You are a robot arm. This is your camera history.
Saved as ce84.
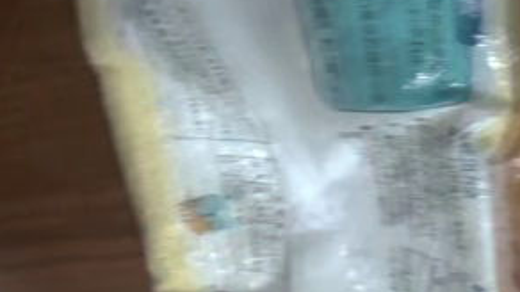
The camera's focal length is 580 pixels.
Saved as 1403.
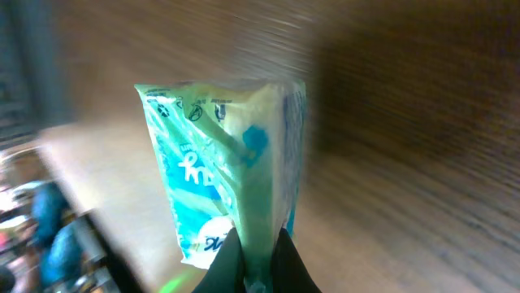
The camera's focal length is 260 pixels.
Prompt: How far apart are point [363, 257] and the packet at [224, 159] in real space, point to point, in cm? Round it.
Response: 9

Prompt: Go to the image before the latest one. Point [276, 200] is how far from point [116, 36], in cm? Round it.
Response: 7

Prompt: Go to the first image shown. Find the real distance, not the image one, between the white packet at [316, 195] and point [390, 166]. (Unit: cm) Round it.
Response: 3

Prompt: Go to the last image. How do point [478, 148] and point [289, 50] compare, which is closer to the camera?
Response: point [478, 148]

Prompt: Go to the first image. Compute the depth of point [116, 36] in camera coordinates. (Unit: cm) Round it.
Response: 19

